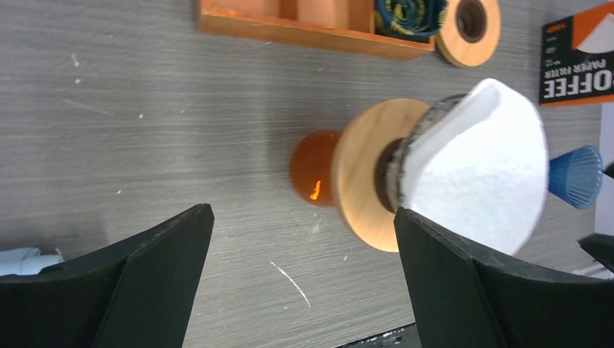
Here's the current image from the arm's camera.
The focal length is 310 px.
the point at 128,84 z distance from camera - 11.2 inches
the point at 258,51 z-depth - 13.0 inches
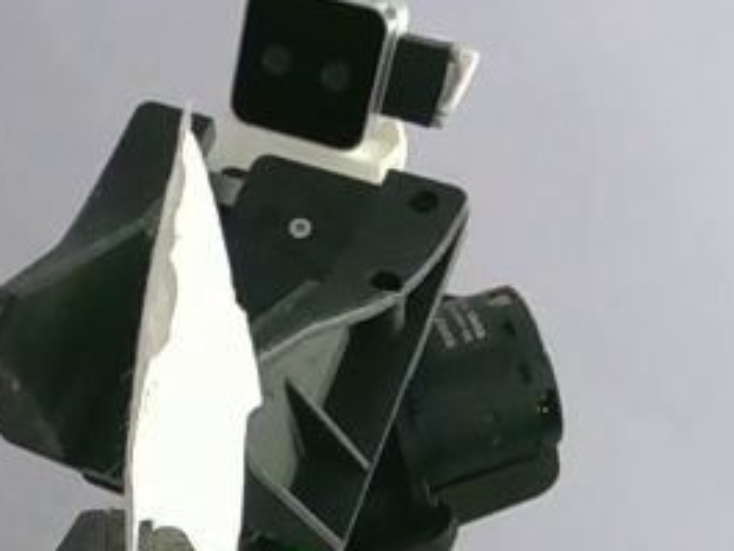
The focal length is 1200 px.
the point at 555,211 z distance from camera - 32.7 inches
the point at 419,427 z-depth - 14.9 inches
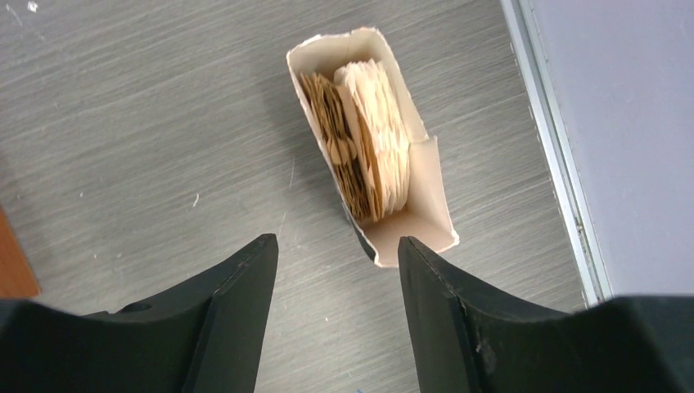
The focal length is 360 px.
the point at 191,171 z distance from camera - 12.7 inches
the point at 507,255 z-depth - 14.0 inches
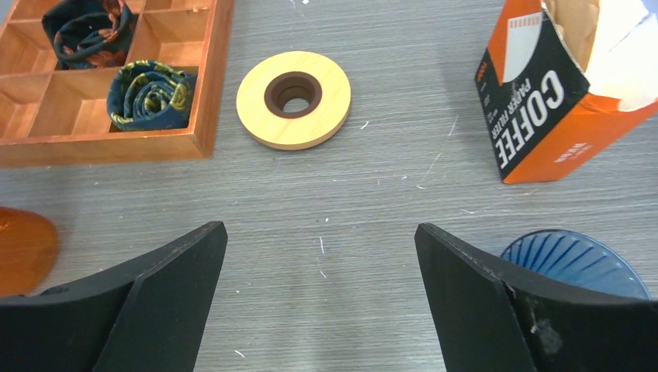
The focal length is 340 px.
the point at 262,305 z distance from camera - 11.5 inches
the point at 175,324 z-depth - 4.0 inches
